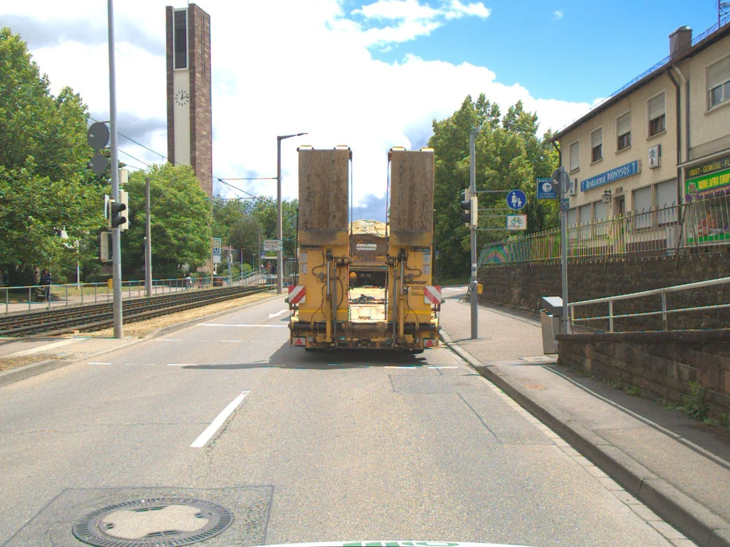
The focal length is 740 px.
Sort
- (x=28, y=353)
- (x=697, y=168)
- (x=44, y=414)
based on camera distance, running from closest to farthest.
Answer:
1. (x=44, y=414)
2. (x=28, y=353)
3. (x=697, y=168)

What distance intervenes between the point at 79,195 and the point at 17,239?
3.85 meters

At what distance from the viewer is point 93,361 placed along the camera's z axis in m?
12.4

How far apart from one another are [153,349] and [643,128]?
68.3ft

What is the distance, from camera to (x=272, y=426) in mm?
7279

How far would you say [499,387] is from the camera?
982cm

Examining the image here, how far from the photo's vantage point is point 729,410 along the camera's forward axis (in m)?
6.58

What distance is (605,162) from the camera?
104 feet

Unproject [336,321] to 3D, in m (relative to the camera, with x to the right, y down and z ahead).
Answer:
(-0.48, 0.75, 12.02)

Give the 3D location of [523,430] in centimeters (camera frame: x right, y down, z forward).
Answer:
(153, 145, 714)

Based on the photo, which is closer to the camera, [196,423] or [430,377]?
[196,423]

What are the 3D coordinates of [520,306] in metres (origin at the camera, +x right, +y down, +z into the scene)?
(5.15, 1.02, 24.39)

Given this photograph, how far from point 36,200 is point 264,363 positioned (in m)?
28.7

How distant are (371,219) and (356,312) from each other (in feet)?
36.0

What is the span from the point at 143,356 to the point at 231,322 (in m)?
8.55

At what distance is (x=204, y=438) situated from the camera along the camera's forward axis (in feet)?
22.2

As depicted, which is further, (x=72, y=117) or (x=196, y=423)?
(x=72, y=117)

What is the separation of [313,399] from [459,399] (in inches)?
69.6

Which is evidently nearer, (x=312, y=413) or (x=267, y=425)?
(x=267, y=425)

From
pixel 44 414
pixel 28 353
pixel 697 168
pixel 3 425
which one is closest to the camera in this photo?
pixel 3 425

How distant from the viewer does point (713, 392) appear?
22.3 ft

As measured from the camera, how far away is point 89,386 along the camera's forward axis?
32.2 ft

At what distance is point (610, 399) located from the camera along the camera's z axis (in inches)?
318
